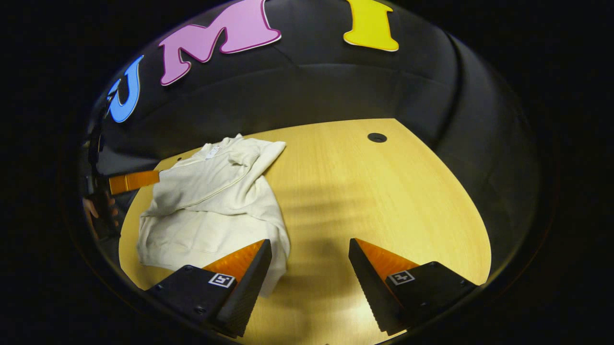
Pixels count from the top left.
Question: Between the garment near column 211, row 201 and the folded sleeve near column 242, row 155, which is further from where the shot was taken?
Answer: the folded sleeve

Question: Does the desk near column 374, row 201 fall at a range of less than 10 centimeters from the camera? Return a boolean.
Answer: false

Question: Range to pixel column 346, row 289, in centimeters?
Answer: 14.8 centimeters

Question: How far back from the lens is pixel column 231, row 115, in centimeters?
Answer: 41.9 centimeters

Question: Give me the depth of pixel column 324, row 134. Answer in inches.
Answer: 17.4 inches

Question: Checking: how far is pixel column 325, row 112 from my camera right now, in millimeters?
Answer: 458 millimeters

